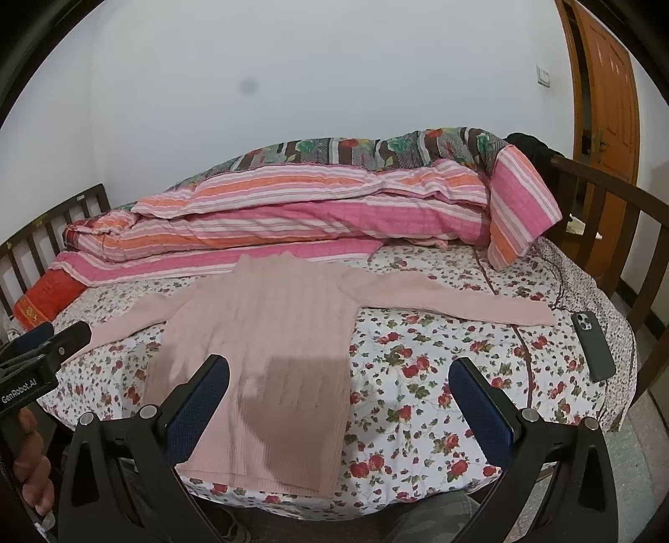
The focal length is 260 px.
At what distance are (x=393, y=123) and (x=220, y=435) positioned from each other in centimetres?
88.5

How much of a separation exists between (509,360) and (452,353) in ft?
0.300

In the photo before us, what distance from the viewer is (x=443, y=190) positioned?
585mm

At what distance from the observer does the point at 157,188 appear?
88.5cm

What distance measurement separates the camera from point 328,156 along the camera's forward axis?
0.684 meters

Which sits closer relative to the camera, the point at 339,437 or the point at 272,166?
the point at 339,437

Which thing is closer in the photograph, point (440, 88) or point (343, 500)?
point (343, 500)

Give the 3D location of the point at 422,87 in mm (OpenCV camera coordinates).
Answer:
(266, -633, 617)

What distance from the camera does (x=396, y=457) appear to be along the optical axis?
0.243 meters

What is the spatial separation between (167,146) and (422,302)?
112.0 cm

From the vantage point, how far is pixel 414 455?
0.243m

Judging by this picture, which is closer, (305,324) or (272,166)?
(305,324)

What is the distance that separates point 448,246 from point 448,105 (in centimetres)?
48.3

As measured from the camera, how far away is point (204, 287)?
54.8 centimetres

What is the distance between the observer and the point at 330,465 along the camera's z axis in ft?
0.799

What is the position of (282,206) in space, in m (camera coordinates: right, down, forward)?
(-0.144, -0.197, 0.615)

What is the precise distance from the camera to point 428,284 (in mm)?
477

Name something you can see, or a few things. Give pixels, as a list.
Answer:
- door (606, 92)
- dark phone (593, 344)
